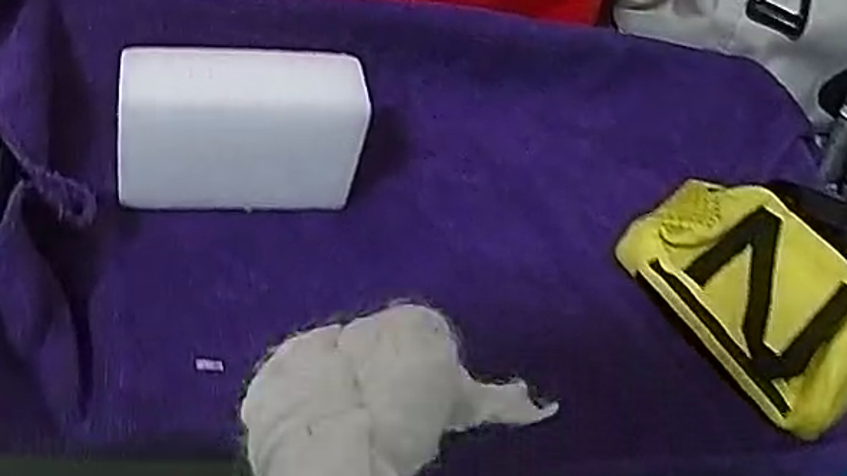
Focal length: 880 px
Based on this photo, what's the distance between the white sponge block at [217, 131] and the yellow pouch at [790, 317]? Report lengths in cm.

22.0 centimetres.

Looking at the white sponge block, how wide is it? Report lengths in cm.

5.5 centimetres.

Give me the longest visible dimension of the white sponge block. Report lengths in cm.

7.9 centimetres.

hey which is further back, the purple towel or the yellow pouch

The purple towel.

